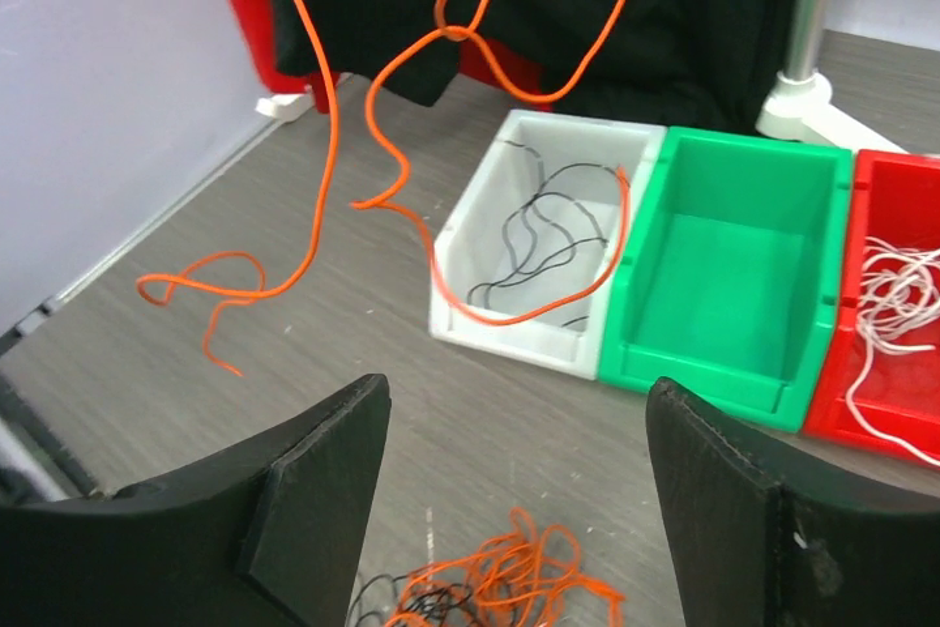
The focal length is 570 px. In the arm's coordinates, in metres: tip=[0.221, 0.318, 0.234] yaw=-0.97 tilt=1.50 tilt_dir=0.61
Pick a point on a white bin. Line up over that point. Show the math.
White bin: pixel (548, 146)
Spot straight below the gripper: (584, 570)
Gap right in the picture ≈ -0.002 m
Gap up in the picture ≈ 0.289 m
Picture right, in the arm's axes = (cos(yaw), sin(yaw)) = (cos(-0.97), sin(-0.97)) = (0.565, -0.825)
Picture up, in the arm's axes = (-sin(yaw), cos(yaw)) = (0.825, 0.565)
Move = gap right * picture right + gap up * picture up = -0.002 * (0.565, -0.825) + 0.289 * (0.825, 0.565) = (0.237, 0.165) m
Goal = tip + move = (0.221, 0.318) + (0.237, 0.165) = (0.458, 0.483) m
Distance to move = sqrt(0.237^2 + 0.165^2) = 0.289 m
Lined up to begin with (within 0.02 m)? 0.289 >= 0.02, so no
